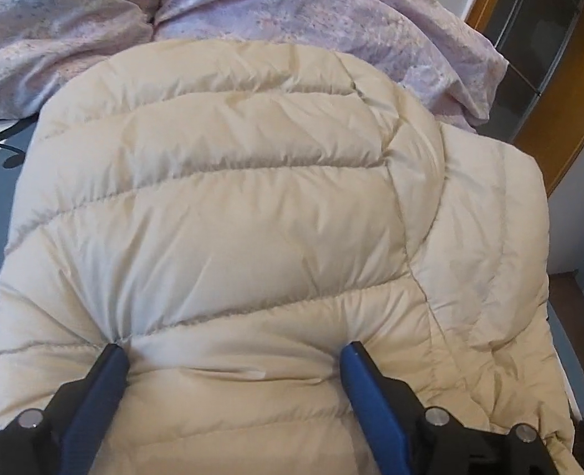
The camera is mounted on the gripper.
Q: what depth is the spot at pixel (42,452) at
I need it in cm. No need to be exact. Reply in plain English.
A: The spot at pixel (42,452) has a depth from the camera of 5 centimeters.
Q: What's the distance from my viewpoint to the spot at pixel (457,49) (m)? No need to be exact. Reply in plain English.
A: The spot at pixel (457,49) sits 0.43 meters from the camera.
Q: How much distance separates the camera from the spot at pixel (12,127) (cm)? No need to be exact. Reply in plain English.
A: Looking through the camera, the spot at pixel (12,127) is about 27 centimeters away.
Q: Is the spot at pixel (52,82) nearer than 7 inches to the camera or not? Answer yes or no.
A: no
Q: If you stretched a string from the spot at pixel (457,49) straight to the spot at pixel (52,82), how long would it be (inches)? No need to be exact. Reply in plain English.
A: Measured in 3D, the distance from the spot at pixel (457,49) to the spot at pixel (52,82) is 22 inches.
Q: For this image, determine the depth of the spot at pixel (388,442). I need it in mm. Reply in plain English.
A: The camera is separated from the spot at pixel (388,442) by 75 millimeters.
